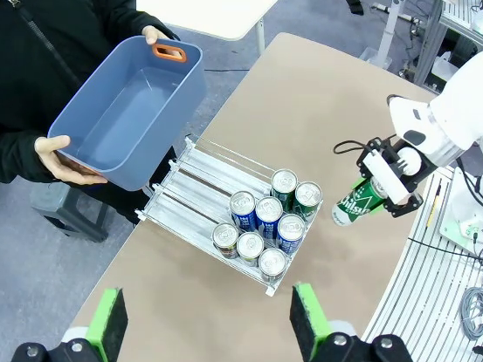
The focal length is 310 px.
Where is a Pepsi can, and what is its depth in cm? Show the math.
Pixel: (241, 202)
Endpoints: (231, 211), (254, 210)
Size in pixels = √((254 − 231)² + (211 − 210)²) = 23 px
True size ≈ 4.5 cm
Distance = focal length × true size / size in pixels = 310 × 4.5 / 23 = 60.7 cm
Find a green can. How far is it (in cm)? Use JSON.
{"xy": [369, 195], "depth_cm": 49.8}
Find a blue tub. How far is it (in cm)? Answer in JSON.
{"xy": [131, 109], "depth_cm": 61.5}
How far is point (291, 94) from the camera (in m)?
0.842
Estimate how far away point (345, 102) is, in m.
0.804
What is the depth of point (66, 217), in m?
1.479
